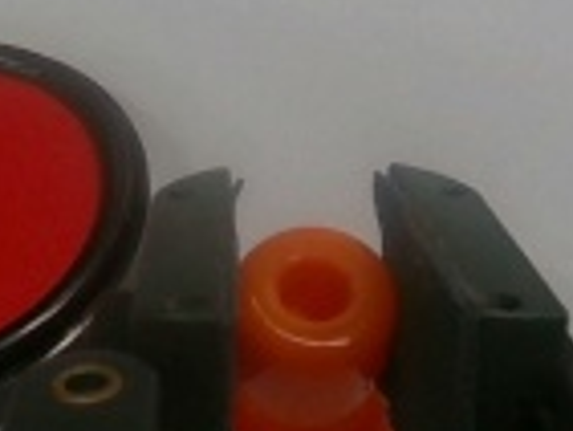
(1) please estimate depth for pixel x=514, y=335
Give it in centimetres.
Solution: Approximately 7.5cm
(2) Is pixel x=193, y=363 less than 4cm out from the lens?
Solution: No
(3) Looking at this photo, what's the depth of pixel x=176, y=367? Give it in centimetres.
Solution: Approximately 7.4cm
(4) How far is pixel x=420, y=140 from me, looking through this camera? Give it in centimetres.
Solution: Approximately 15.2cm
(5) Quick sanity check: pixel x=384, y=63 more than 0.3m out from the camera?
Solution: No
